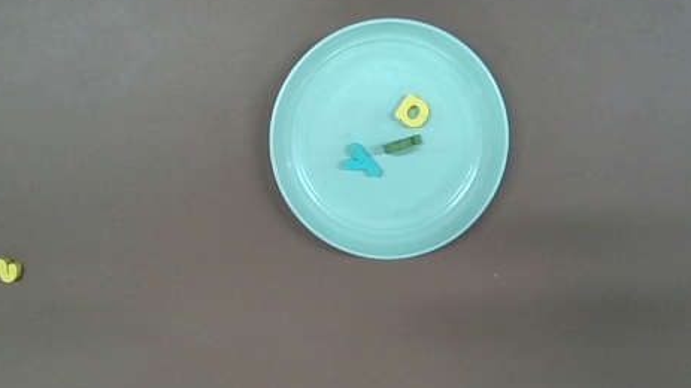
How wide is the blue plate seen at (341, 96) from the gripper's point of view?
0.199 meters
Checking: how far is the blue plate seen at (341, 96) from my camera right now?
0.489 meters
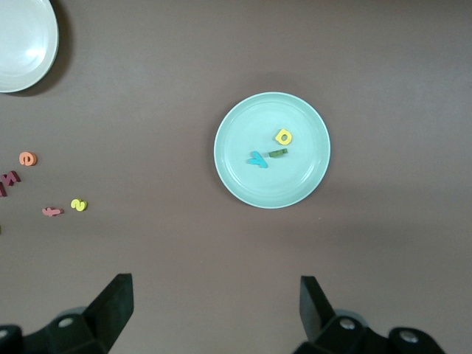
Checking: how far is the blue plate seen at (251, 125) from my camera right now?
0.495 meters
